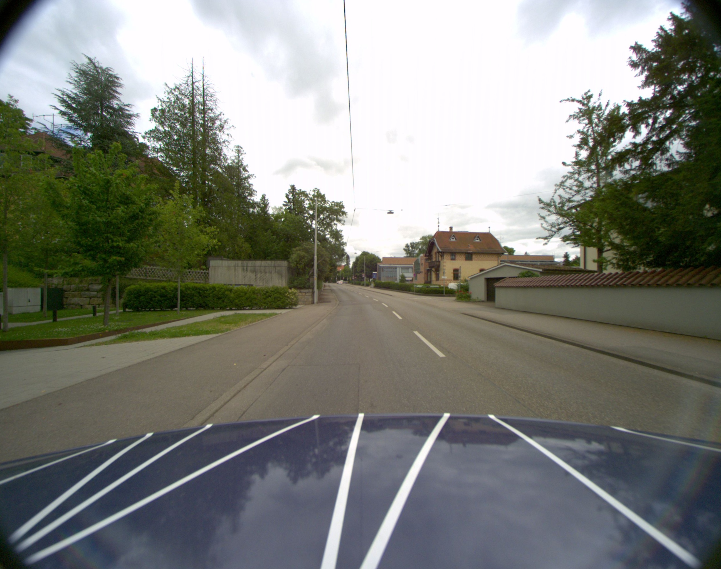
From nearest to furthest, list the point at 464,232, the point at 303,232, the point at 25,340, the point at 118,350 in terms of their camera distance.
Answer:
the point at 118,350 → the point at 25,340 → the point at 303,232 → the point at 464,232

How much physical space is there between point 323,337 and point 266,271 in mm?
13306

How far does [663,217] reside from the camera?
7014 millimetres

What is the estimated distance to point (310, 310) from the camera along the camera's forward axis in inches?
644

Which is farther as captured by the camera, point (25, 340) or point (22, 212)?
point (22, 212)

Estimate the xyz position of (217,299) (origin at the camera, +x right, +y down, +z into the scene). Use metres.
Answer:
(-8.89, 0.73, 15.56)

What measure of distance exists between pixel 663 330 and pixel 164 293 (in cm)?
2160

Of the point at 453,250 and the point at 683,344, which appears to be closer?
the point at 683,344

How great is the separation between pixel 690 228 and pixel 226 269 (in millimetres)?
22707

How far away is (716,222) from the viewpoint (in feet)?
22.1

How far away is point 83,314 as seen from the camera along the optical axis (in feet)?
45.5

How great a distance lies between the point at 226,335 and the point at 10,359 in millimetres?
4876

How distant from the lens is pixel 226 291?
15782mm

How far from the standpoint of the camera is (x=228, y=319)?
12022mm

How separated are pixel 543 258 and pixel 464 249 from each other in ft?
107

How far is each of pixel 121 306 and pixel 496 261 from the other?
49.8m

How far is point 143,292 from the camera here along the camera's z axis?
14719 mm

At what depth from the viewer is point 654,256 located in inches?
302

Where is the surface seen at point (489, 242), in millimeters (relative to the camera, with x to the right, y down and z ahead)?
(23901, -8272, 47210)

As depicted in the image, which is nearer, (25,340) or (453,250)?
(25,340)

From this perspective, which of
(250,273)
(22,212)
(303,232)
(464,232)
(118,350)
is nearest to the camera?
(118,350)

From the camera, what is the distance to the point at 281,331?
30.8 feet

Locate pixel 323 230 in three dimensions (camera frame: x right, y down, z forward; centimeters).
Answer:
(-637, -941, 4176)
